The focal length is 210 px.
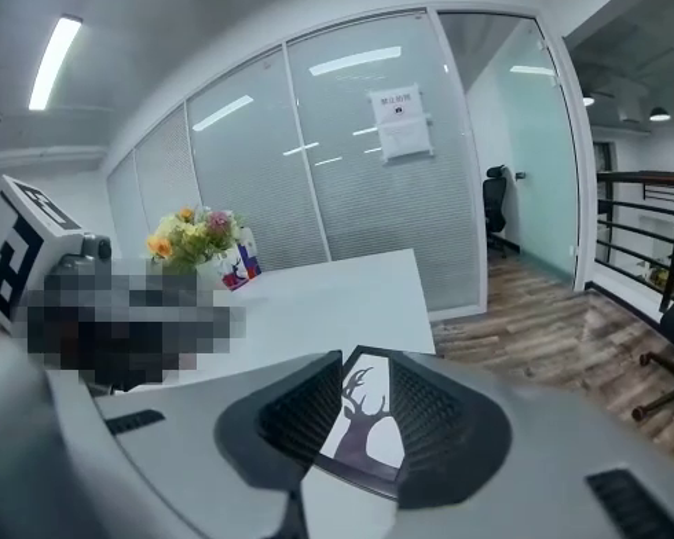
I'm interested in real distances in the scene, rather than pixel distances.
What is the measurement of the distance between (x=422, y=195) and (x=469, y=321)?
3.364 feet

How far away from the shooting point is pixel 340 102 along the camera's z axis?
1197 millimetres

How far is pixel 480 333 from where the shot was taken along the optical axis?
124.2cm

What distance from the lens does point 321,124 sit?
1.28m

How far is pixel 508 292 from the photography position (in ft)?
5.05

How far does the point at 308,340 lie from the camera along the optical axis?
450 millimetres

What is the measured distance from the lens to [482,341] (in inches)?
46.02

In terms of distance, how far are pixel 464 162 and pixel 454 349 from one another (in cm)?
126.7

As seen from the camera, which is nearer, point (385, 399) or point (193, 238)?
point (385, 399)

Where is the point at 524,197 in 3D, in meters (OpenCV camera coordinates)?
(2.118, -0.801, 1.717)

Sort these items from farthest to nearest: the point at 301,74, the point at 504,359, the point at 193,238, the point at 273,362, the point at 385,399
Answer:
1. the point at 301,74
2. the point at 504,359
3. the point at 193,238
4. the point at 273,362
5. the point at 385,399

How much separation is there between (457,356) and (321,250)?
1.22 metres

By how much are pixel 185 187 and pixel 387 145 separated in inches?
76.96

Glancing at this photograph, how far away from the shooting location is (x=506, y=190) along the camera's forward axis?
82.05 inches

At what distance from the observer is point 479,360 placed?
1.04m

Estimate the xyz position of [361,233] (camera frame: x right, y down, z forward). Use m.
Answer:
(0.174, -0.267, 1.490)

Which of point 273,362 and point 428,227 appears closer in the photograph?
point 273,362

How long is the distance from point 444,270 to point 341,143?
1190mm

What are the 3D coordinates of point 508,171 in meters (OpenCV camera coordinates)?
(2.136, -1.226, 1.924)

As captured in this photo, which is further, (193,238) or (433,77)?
(433,77)

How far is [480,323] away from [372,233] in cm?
107.9

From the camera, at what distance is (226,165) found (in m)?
1.58

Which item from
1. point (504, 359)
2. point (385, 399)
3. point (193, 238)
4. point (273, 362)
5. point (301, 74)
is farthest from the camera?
point (301, 74)
